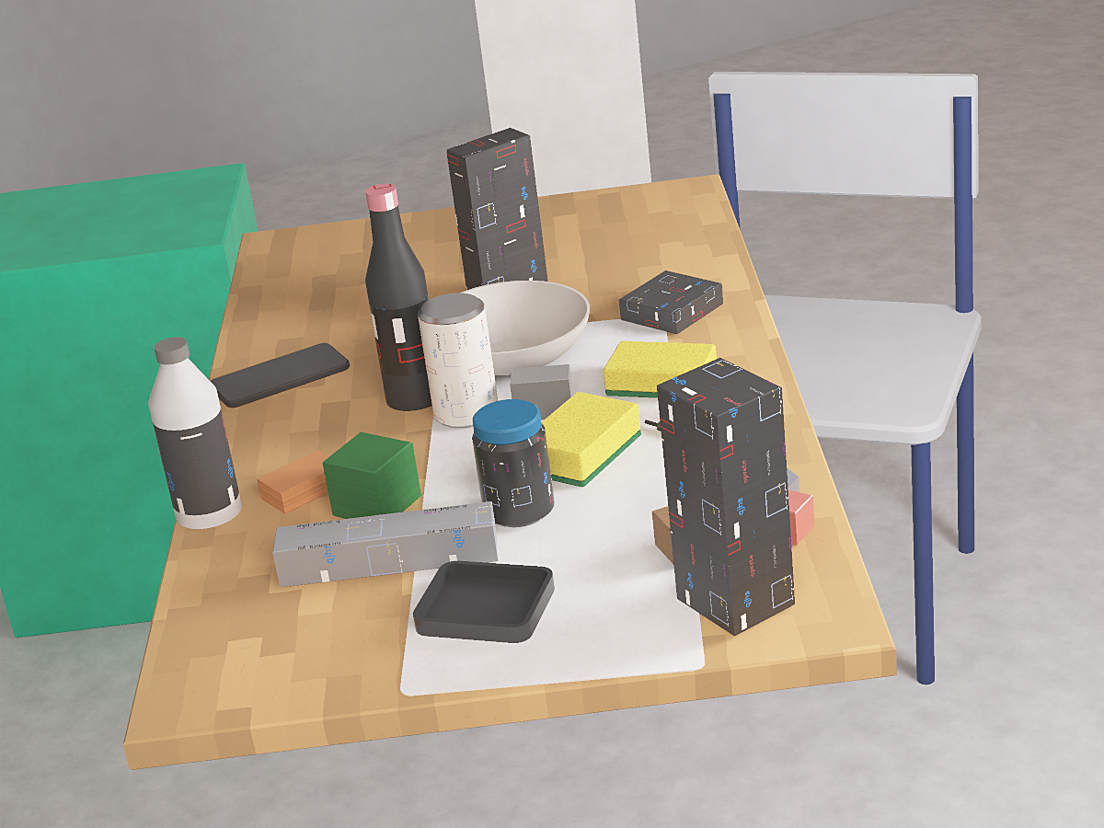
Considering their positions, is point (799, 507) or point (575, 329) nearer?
point (799, 507)

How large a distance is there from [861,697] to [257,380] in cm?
130.5

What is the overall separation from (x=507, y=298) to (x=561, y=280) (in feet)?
0.426

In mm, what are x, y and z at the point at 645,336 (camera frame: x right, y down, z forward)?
(100, -83, 2024)

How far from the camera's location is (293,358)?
2057 mm

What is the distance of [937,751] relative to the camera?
2.805m

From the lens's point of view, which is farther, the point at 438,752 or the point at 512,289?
the point at 438,752

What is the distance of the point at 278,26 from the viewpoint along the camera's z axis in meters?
5.157

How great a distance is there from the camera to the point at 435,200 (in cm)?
499.1

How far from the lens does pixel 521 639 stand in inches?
61.00

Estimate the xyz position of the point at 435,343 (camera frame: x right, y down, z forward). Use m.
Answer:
(-0.113, -0.069, 1.843)

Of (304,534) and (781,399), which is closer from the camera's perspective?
(781,399)

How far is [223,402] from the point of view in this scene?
1.996 metres

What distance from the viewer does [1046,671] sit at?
115.92 inches

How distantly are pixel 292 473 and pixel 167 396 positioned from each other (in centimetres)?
15.0

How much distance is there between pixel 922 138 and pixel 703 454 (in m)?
1.607

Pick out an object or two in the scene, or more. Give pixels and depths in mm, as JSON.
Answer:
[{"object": "block", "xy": [543, 386], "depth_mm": 1866}, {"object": "bottle", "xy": [192, 440], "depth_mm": 1729}]

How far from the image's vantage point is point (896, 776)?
9.077 feet
